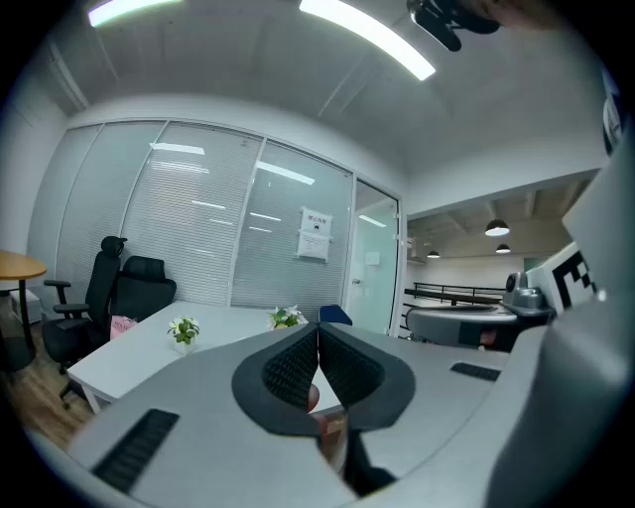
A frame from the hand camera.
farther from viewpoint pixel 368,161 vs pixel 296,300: pixel 368,161
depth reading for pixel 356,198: 1.90 metres
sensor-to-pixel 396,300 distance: 2.00 metres
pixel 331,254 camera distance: 1.55 metres
